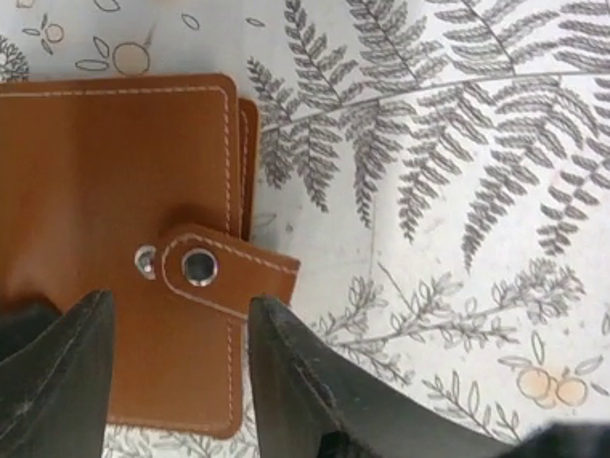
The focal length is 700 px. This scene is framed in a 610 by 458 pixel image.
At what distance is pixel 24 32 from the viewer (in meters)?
0.196

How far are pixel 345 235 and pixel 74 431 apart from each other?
0.122m

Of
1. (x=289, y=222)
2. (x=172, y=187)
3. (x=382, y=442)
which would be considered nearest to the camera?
(x=382, y=442)

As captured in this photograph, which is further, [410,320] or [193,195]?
[410,320]

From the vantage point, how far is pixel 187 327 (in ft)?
0.637

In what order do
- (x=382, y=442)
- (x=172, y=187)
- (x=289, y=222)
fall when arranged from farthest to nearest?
(x=289, y=222) → (x=172, y=187) → (x=382, y=442)

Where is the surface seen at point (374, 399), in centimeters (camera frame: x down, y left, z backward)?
(2.2, -0.8, -9.1)

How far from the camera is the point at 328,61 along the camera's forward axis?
19.8 cm

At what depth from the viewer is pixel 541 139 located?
7.95 inches

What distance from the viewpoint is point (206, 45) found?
19.7 cm

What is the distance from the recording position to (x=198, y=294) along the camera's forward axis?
0.610 feet

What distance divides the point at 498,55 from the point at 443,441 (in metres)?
0.144

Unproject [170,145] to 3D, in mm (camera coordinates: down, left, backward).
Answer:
(-22, 36, -184)

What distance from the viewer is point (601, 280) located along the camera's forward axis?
0.209 meters

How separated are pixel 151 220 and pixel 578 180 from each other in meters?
0.117

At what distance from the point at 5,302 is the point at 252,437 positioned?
0.287ft

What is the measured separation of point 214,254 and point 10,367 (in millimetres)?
92

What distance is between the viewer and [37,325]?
19.1cm

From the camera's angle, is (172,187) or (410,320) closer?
(172,187)

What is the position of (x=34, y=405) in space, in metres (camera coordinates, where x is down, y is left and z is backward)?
(0.022, 0.033, -0.081)

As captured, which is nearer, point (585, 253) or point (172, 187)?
point (172, 187)

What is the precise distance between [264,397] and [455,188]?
0.103 meters

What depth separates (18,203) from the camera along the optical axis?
0.621ft
